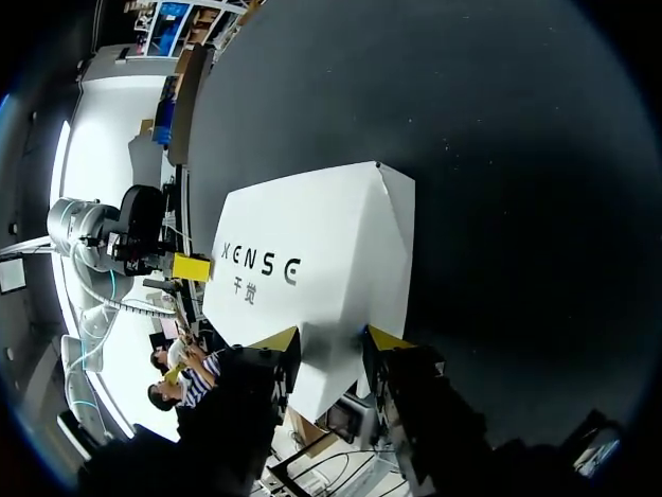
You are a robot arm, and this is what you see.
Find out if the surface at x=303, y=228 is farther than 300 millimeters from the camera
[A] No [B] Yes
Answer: A
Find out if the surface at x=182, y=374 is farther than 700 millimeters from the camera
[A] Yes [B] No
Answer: A
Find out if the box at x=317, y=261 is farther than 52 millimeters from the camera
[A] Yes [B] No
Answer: A
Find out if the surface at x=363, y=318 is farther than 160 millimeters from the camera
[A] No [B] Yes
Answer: A
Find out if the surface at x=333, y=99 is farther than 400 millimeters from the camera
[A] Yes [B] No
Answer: B
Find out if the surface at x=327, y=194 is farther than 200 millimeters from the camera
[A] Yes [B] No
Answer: B
